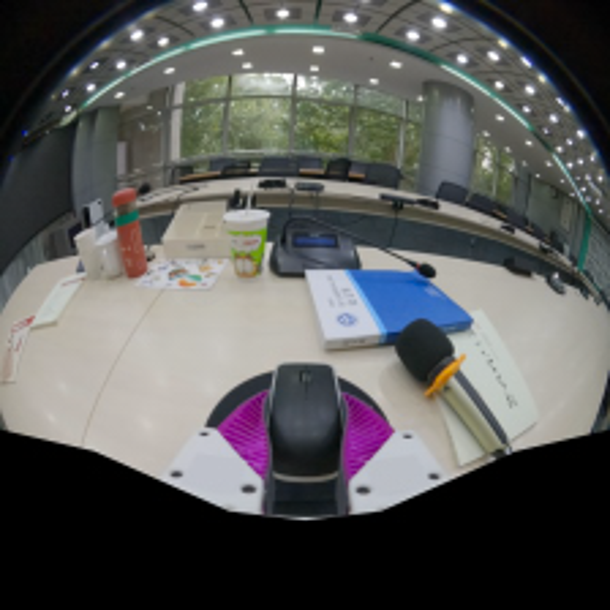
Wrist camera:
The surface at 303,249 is 43 millimetres above the table.
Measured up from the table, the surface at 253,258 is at 54 millimetres.
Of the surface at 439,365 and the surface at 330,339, the surface at 330,339 is lower.
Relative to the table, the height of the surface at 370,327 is 28 millimetres.
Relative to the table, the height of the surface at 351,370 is 0 millimetres.
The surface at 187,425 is 0 millimetres above the table.
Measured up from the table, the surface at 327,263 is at 27 millimetres.
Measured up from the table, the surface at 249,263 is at 44 millimetres.
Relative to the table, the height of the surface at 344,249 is 44 millimetres.
